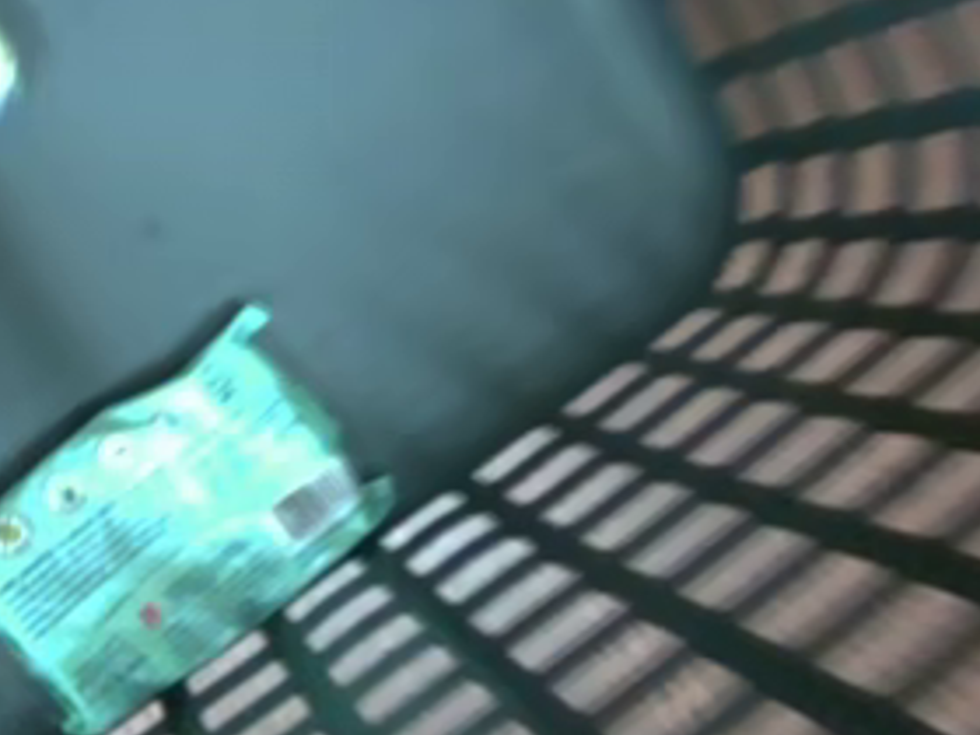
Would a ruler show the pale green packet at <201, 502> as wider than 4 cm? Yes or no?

Yes

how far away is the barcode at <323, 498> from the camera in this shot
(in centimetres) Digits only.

35.0

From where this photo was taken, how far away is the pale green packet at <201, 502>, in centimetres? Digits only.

33.7

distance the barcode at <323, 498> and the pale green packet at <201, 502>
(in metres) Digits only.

0.038

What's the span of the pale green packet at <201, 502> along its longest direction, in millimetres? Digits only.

113

